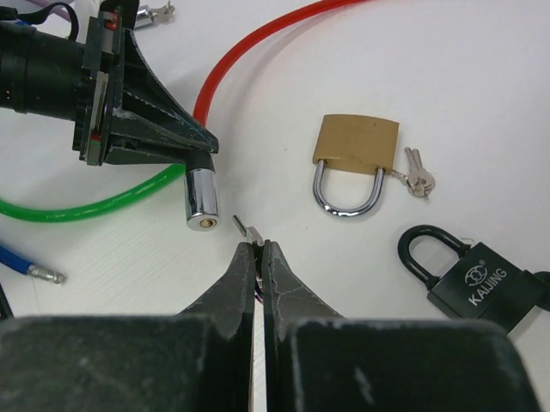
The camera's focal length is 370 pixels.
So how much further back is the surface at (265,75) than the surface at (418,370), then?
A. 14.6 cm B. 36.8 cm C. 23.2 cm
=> B. 36.8 cm
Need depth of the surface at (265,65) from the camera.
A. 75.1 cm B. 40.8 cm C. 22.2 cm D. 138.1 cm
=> B. 40.8 cm
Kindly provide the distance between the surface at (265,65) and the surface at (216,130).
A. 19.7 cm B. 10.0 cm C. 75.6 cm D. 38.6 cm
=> B. 10.0 cm
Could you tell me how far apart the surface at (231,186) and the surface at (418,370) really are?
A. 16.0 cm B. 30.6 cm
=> B. 30.6 cm
